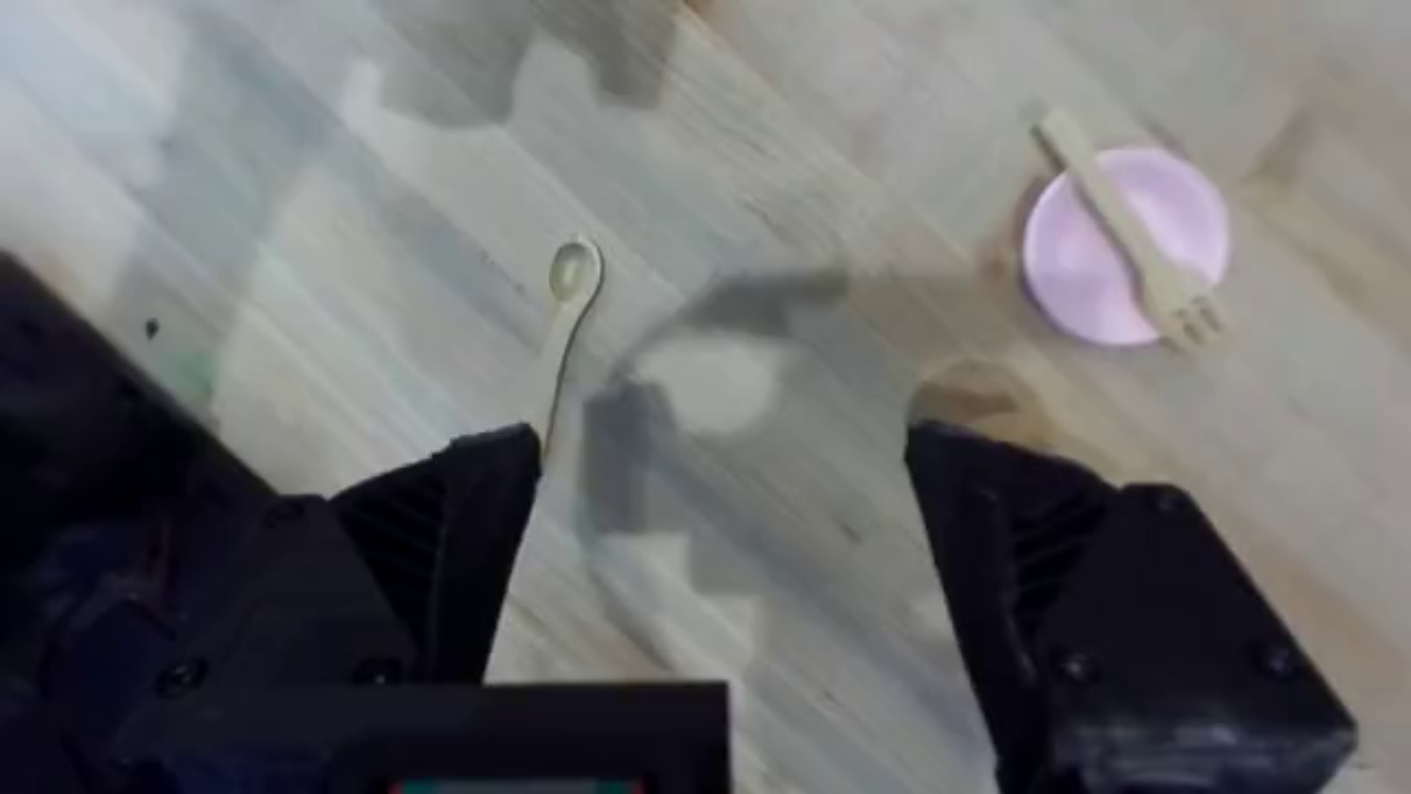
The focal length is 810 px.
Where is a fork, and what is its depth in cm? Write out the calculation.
Position in the image: (1173, 287)
Endpoints: (1039, 131), (1211, 341)
Apparent size = √((1211 - 1039)² + (341 - 131)²) = 271 px
Physical size ≈ 11.0 cm
Depth = focal length × physical size / apparent size = 810 × 11.0 / 271 = 32.9 cm
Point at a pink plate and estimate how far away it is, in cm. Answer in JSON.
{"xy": [1074, 267], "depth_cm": 33.5}
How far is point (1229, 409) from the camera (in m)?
0.341
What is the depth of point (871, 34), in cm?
33.8
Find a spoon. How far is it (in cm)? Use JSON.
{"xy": [576, 272], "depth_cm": 35.5}
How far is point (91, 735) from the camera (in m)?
0.385
